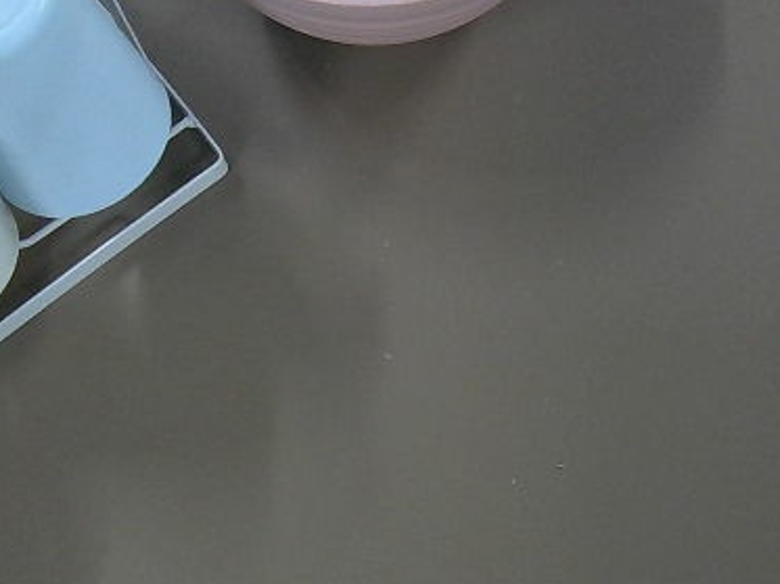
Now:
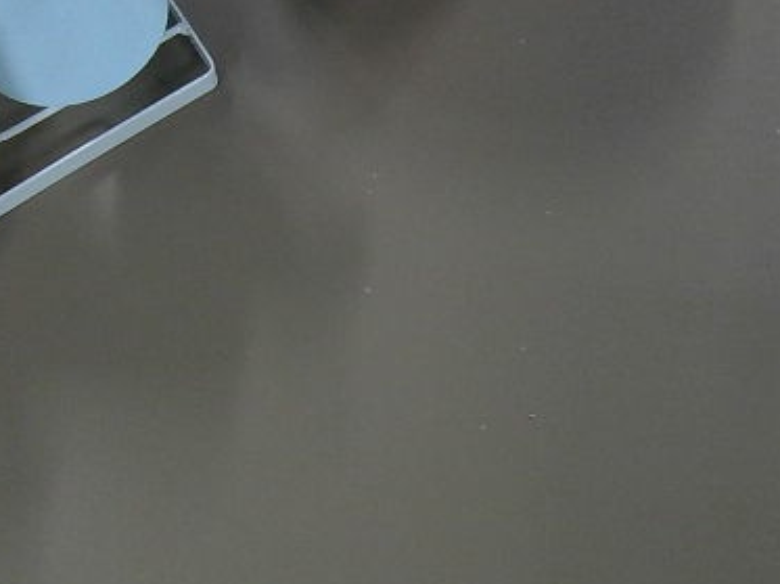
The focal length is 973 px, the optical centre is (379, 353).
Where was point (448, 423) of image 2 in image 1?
[478, 480]
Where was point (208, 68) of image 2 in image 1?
[217, 157]
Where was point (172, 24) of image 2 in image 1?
[178, 120]
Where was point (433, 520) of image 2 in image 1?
[472, 577]
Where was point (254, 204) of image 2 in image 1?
[272, 282]
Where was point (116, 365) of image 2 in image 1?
[152, 450]
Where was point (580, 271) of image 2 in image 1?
[595, 318]
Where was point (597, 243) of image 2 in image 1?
[609, 290]
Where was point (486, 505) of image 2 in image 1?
[522, 558]
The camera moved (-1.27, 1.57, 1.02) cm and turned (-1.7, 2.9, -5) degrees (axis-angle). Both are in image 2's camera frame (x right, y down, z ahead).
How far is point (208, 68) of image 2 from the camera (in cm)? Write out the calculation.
Same point in image 1: (217, 157)
Lens distortion: small
Corrected for the turn = (217, 157) rotated by (1.7, -2.9, 5) degrees = (184, 109)
Disparity in y = 109 - 68 = 41 px
Pixels from centre = 109 - 353 = -244 px
Depth = (focal length · move down - pixels from centre · move ahead) / disparity = (973 · 1.57 - (-244) · 1.02) / 41 = (1527.61 - (-248.88)) / 41 = 1776.49 / 41 = 43.3 cm
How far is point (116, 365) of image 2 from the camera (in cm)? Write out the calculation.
Same point in image 1: (152, 450)
Lens distortion: small
Corrected for the turn = (152, 450) rotated by (1.7, -2.9, 5) degrees = (94, 400)
Disparity in y = 400 - 365 = 35 px
Pixels from centre = 400 - 353 = 47 px
Depth = (focal length · move down - pixels from centre · move ahead) / disparity = (973 · 1.57 - 47 · 1.02) / 35 = (1527.61 - 47.94) / 35 = 1479.67 / 35 = 42.3 cm
